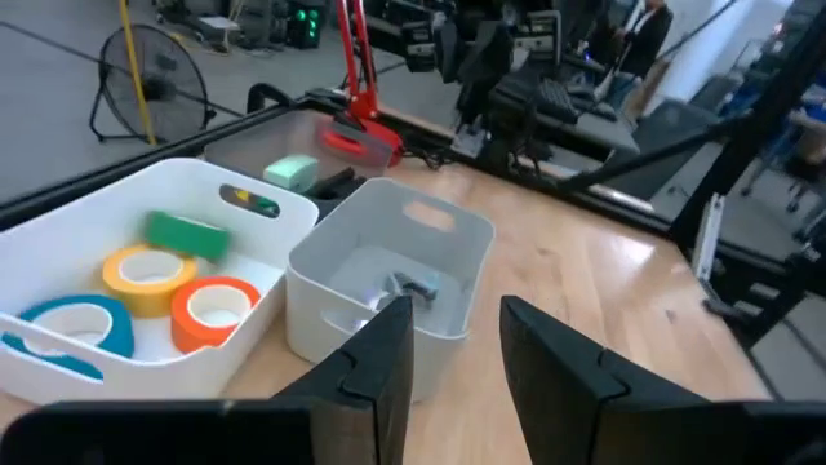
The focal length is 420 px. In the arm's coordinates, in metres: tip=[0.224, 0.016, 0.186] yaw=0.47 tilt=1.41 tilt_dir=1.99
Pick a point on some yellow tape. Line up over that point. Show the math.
Yellow tape: at (147, 297)
Going straight down, the gripper lands: below the image
Gap right in the image ~ -0.161 m
Gap up in the image ~ 0.146 m
Image right, in the arm's axes = (cos(yaw), sin(yaw)) = (cos(0.47), sin(0.47)) = (0.892, 0.453)
Image up, in the arm's axes = (-sin(yaw), cos(yaw)) = (-0.453, 0.892)
Move = gap right * image right + gap up * image up = -0.161 * (0.892, 0.453) + 0.146 * (-0.453, 0.892) = (-0.210, 0.057) m
New position = tip + move = (0.224, 0.016) + (-0.210, 0.057) = (0.014, 0.073) m
Distance to move = sqrt((-0.210)**2 + 0.057**2) = 0.218 m
Already lined up (within 0.02 m)? 0.218 >= 0.02, so no
